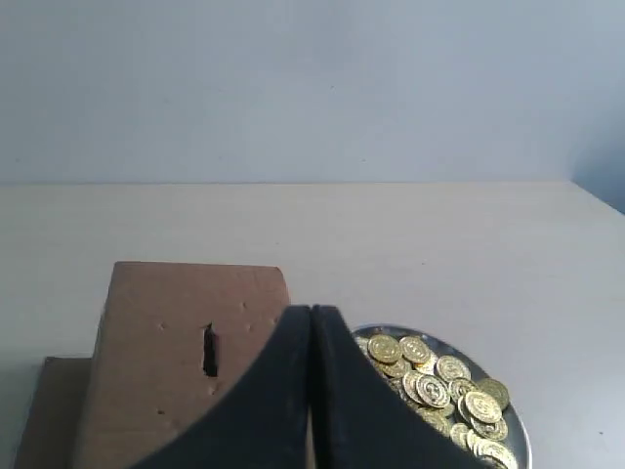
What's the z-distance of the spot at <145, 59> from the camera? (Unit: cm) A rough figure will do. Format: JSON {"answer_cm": 58}
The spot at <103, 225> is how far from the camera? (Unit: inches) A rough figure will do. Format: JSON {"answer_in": 23}
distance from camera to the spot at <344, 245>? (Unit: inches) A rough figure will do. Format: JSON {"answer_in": 26}
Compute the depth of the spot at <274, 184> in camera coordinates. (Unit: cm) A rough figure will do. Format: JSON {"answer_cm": 76}
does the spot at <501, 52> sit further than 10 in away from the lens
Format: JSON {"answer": true}
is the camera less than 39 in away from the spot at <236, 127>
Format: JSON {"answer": true}
